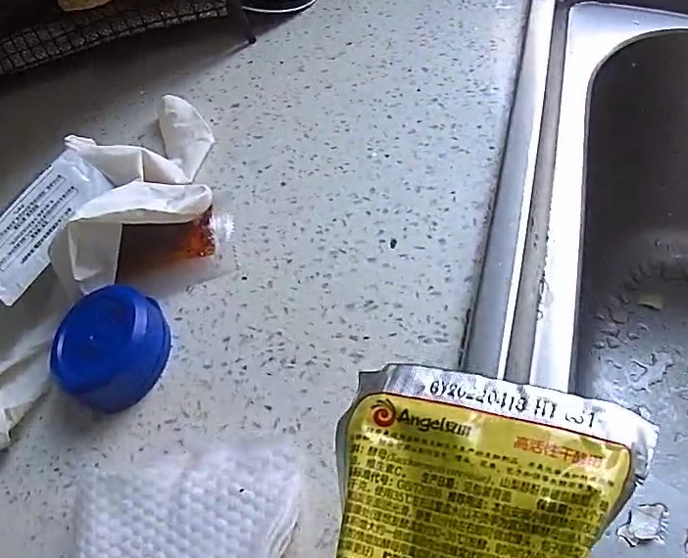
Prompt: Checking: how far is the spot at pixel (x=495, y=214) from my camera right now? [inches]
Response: About 7.9 in.

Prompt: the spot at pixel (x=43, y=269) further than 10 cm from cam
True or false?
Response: True.

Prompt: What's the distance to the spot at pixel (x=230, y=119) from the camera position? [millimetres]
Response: About 281 mm.

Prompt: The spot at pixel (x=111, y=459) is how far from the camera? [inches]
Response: About 7.4 in.

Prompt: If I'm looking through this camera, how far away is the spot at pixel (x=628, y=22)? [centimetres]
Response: About 28.0 cm.

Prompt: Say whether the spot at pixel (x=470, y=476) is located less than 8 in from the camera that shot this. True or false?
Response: True.

